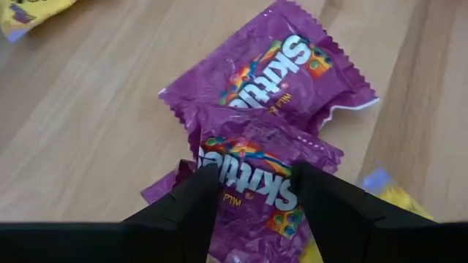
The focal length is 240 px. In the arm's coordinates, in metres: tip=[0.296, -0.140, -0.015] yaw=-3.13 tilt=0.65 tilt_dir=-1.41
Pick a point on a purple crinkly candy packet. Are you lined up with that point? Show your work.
Purple crinkly candy packet: pixel (280, 69)
Where the gripper would land if lowered straight down: (257, 175)
Gap right in the picture ≈ 0.012 m
Gap up in the picture ≈ 0.047 m
Picture right, in the arm's axes = (cos(yaw), sin(yaw)) = (cos(-3.13), sin(-3.13)) = (-1.000, -0.012)
Picture up, in the arm's axes = (-sin(yaw), cos(yaw)) = (0.012, -1.000)
Move = gap right · picture right + gap up · picture up = 0.012 · (-1.000, -0.012) + 0.047 · (0.012, -1.000) = (-0.011, -0.047) m
Target = tip + move = (0.296, -0.140) + (-0.011, -0.047) = (0.285, -0.187) m
Length of the move = √((-0.011)² + (-0.047)²) = 0.048 m
Lined up (within 0.02 m)? 0.048 ≥ 0.02, so no
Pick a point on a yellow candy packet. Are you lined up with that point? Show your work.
Yellow candy packet: pixel (23, 13)
Where the gripper would land if lowered straight down: (257, 175)
Gap right in the picture ≈ -0.143 m
Gap up in the picture ≈ 0.103 m
Picture right, in the arm's axes = (cos(yaw), sin(yaw)) = (cos(-3.13), sin(-3.13)) = (-1.000, -0.012)
Picture up, in the arm's axes = (-sin(yaw), cos(yaw)) = (0.012, -1.000)
Move = gap right · picture right + gap up · picture up = -0.143 · (-1.000, -0.012) + 0.103 · (0.012, -1.000) = (0.144, -0.101) m
Target = tip + move = (0.296, -0.140) + (0.144, -0.101) = (0.440, -0.241) m
Length of the move = √(0.144² + (-0.101)²) = 0.176 m
Lined up (within 0.02 m)? 0.176 ≥ 0.02, so no
